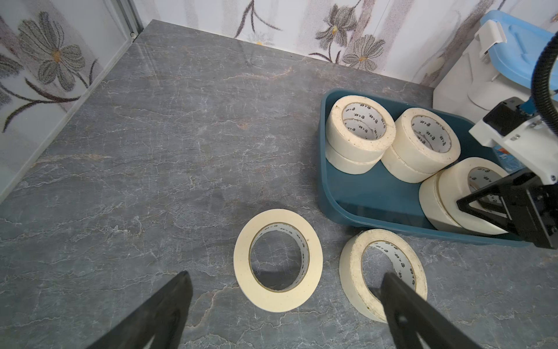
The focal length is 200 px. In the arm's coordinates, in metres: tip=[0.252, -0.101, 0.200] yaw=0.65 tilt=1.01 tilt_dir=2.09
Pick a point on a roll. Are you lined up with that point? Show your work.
Roll: pixel (280, 220)
Spot straight below the gripper: (256, 289)
Error right in the picture ≈ 0.029 m
Error up in the picture ≈ 0.079 m
Picture right, in the arm's axes = (cos(yaw), sin(yaw)) = (cos(0.65), sin(0.65)) = (0.796, 0.605)
Picture up, in the arm's axes = (-sin(yaw), cos(yaw)) = (-0.605, 0.796)
Move = error right · picture right + error up · picture up = 0.029 · (0.796, 0.605) + 0.079 · (-0.605, 0.796) = (-0.025, 0.080) m
New position = tip + move = (0.252, -0.101) + (-0.025, 0.080) = (0.227, -0.021) m
Length of the move = √((-0.025)² + 0.080²) = 0.084 m
Lined up (within 0.02 m)? 0.084 ≥ 0.02, so no
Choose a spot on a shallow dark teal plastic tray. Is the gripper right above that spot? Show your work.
Shallow dark teal plastic tray: pixel (367, 200)
Spot straight below the gripper: (256, 289)
Error right in the picture ≈ 0.193 m
Error up in the picture ≈ 0.131 m
Picture right, in the arm's axes = (cos(yaw), sin(yaw)) = (cos(0.65), sin(0.65)) = (0.796, 0.605)
Picture up, in the arm's axes = (-sin(yaw), cos(yaw)) = (-0.605, 0.796)
Move = error right · picture right + error up · picture up = 0.193 · (0.796, 0.605) + 0.131 · (-0.605, 0.796) = (0.074, 0.221) m
New position = tip + move = (0.252, -0.101) + (0.074, 0.221) = (0.326, 0.120) m
Length of the move = √(0.074² + 0.221²) = 0.233 m
Lined up (within 0.02 m)? 0.233 ≥ 0.02, so no
